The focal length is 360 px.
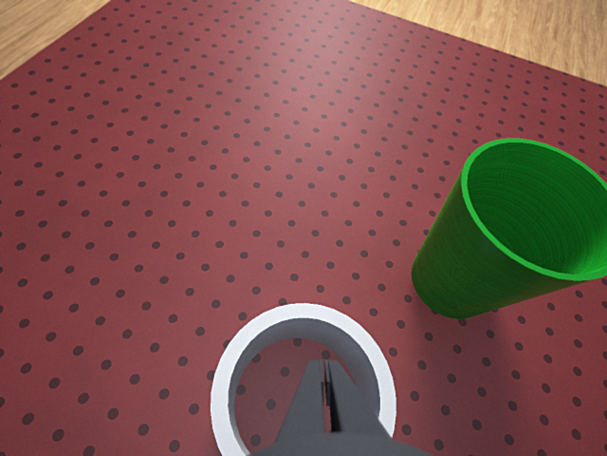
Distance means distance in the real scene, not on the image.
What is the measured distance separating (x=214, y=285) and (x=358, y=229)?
0.12 m

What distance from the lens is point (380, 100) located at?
0.37 m

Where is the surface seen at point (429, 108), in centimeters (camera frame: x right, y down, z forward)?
(12.7, -12.1, 36.6)

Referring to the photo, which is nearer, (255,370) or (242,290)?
(255,370)

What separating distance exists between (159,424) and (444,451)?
168 mm

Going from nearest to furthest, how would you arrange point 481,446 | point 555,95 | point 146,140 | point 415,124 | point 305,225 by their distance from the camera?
point 481,446, point 305,225, point 146,140, point 415,124, point 555,95

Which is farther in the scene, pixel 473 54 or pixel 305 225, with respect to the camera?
pixel 473 54

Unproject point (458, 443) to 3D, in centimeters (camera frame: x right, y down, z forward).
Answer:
(9.4, 13.0, 21.9)

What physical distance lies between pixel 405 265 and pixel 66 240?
248 millimetres

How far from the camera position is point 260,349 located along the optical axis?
229 millimetres

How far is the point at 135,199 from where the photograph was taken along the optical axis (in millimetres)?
281

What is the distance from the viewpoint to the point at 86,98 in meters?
0.33

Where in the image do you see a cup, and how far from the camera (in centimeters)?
[525,218], 23.3 centimeters

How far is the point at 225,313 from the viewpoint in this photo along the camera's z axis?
0.24 m

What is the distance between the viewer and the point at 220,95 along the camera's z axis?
13.65 inches

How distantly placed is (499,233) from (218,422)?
21.3cm

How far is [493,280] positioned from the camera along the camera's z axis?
0.18 metres

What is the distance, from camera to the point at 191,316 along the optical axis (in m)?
0.24
